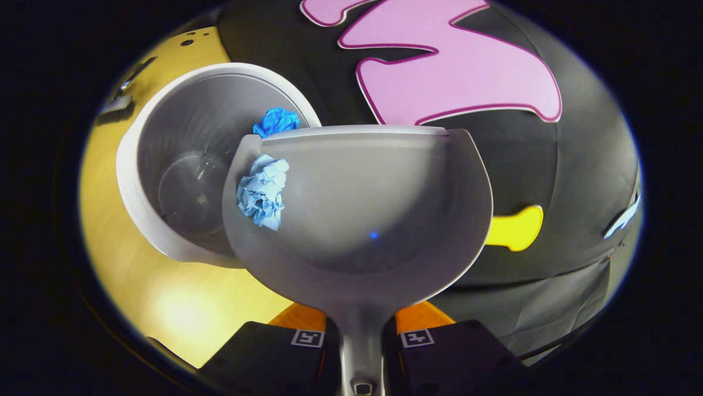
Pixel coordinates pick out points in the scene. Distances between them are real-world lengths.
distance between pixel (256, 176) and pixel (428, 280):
15.1 centimetres
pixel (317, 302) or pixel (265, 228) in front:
pixel (317, 302)
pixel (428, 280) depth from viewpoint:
10.7 centimetres
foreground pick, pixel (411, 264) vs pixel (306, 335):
pixel (306, 335)
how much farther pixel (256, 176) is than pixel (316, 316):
5.0 centimetres
